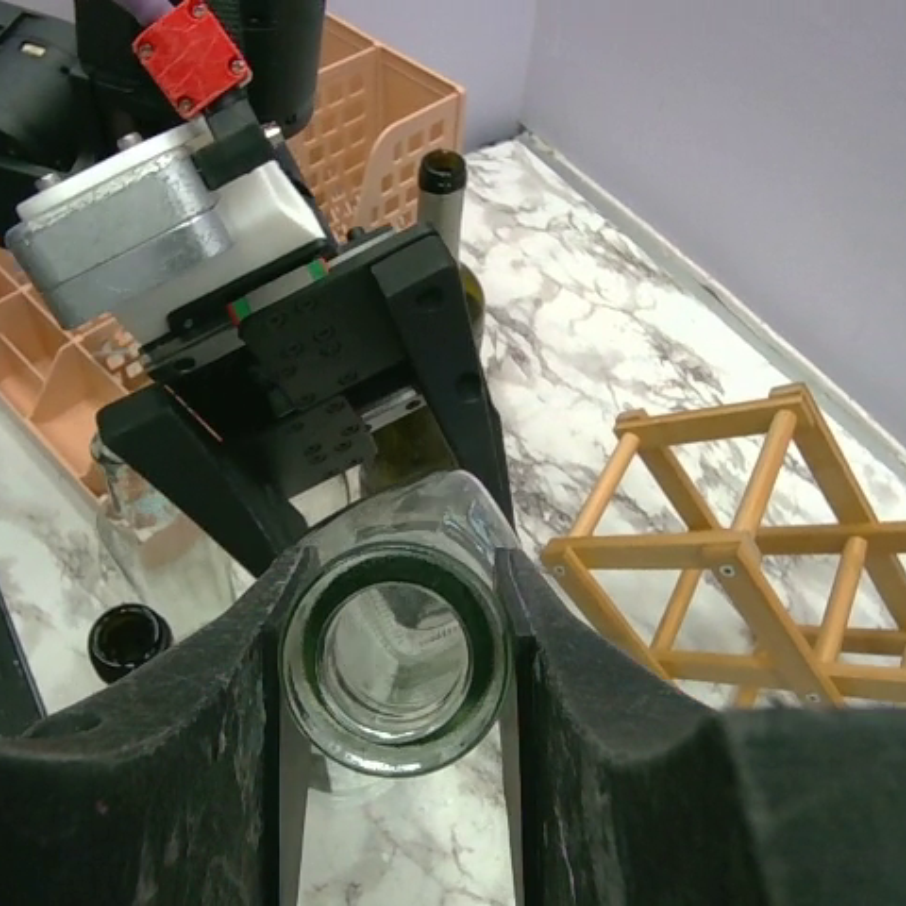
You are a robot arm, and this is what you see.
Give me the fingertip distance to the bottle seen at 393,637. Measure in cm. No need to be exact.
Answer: about 3 centimetres
